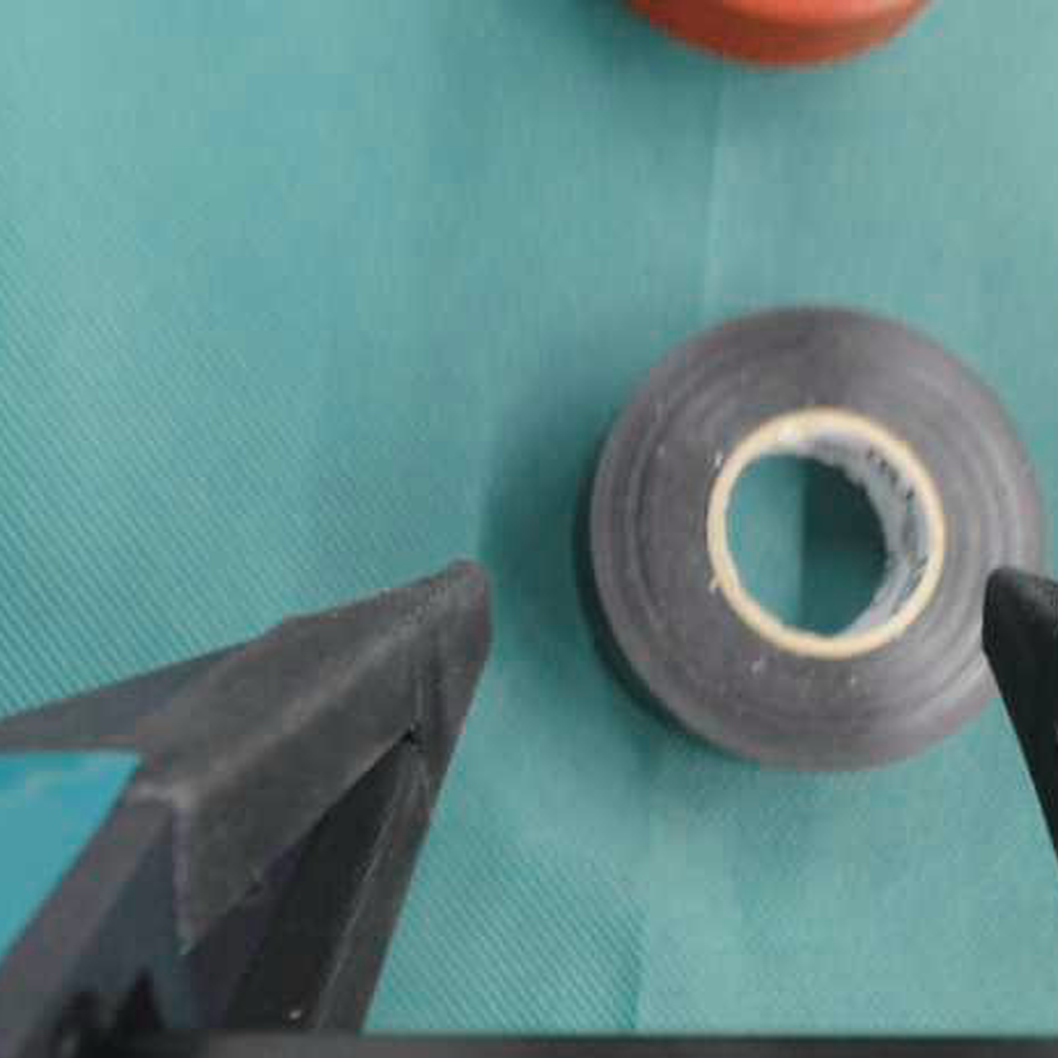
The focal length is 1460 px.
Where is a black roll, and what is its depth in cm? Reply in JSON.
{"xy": [843, 389], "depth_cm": 21.8}
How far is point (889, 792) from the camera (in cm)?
23.0
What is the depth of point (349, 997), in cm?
12.7
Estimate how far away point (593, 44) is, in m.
0.237
